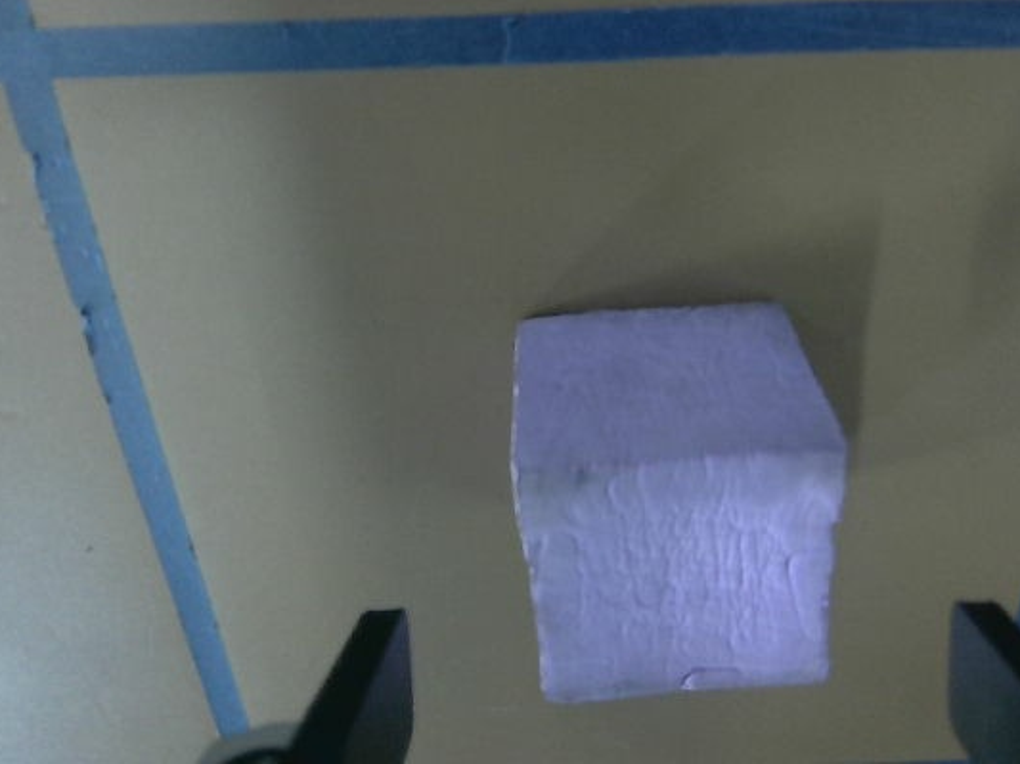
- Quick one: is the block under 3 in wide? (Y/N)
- Y
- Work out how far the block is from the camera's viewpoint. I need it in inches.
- approx. 6.2 in
